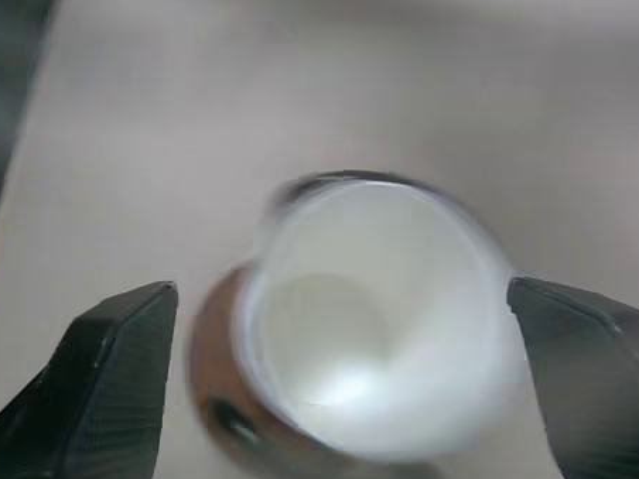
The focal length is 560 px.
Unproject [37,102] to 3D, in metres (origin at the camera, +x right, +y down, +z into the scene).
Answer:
(-0.141, -0.069, 0.272)

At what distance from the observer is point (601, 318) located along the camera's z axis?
77mm

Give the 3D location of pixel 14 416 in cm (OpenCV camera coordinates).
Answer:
(-3.4, 2.0, 6.0)

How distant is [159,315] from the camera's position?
0.090 meters

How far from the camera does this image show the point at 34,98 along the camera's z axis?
0.893ft

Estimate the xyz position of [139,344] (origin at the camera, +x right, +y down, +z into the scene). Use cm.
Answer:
(-2.6, 1.5, 7.8)

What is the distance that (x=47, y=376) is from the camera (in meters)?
0.064

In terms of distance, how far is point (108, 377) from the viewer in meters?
0.066

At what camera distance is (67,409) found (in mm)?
60

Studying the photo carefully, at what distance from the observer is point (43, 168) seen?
26.3cm

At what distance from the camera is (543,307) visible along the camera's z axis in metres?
0.092

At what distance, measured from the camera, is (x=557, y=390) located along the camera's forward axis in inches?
3.43
